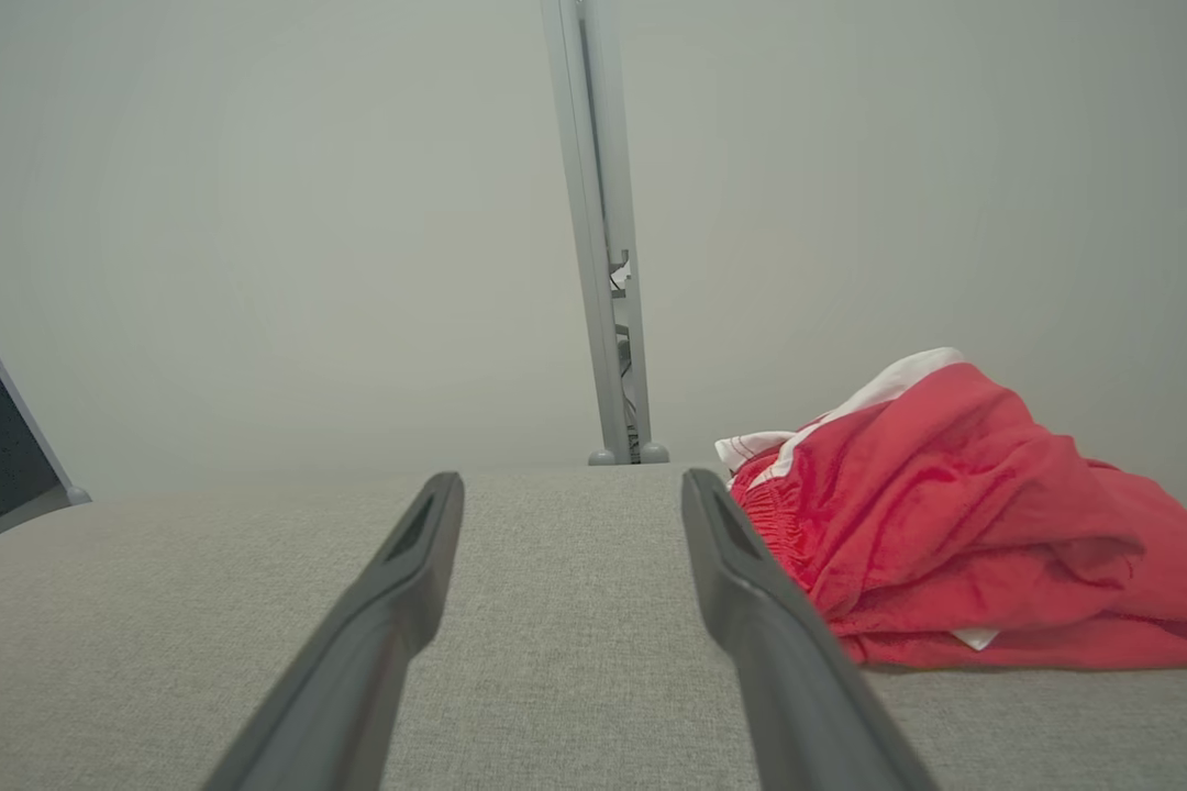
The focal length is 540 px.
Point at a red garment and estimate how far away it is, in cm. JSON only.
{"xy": [943, 523], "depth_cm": 22.3}
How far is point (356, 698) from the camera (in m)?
0.066
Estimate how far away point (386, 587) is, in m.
0.081
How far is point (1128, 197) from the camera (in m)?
0.535
